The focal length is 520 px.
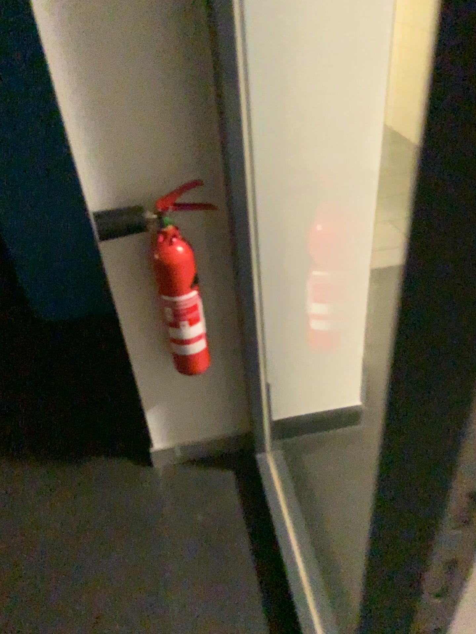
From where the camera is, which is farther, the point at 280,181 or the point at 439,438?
the point at 280,181

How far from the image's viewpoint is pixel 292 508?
1.49 meters

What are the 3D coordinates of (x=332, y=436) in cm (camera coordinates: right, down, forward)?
(33, 43, 179)

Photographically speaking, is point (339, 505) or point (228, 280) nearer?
point (228, 280)

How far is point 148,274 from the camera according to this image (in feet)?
4.15

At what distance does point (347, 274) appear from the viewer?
1445mm

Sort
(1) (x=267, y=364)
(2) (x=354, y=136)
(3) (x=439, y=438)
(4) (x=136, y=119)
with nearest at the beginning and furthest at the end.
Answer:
(3) (x=439, y=438) < (4) (x=136, y=119) < (2) (x=354, y=136) < (1) (x=267, y=364)

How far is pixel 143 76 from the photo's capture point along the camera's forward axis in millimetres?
1042

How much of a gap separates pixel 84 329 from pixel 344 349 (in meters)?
1.27

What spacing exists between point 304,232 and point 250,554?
89 cm

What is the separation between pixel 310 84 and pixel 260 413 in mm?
895

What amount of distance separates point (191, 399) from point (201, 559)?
447 millimetres

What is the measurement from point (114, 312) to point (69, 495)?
63 cm

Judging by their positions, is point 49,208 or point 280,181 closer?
point 280,181

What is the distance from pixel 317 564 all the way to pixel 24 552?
837mm

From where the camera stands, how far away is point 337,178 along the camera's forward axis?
127 cm

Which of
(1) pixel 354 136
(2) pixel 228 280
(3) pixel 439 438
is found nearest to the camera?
(3) pixel 439 438

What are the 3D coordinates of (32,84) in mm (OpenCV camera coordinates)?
(-718, -794, 1821)

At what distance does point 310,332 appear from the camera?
4.97 ft

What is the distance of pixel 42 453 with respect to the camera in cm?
179

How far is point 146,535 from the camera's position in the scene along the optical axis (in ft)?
4.93

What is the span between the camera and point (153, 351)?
1449 mm

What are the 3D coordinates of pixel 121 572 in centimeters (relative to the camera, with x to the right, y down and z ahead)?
(-32, 72, 142)
